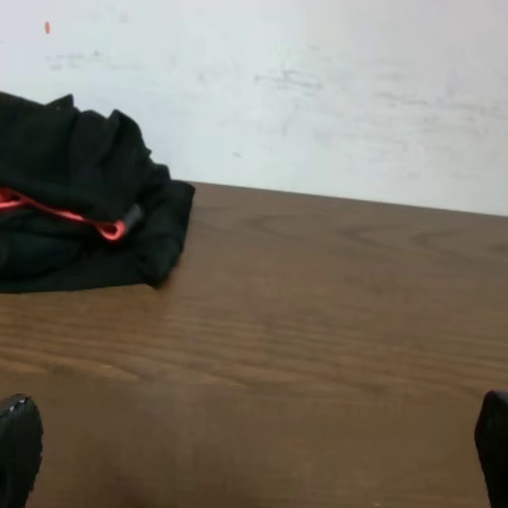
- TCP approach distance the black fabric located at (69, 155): 29.8 centimeters
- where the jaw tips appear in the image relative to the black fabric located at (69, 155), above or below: below
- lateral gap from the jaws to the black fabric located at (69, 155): left: 14.7 centimeters
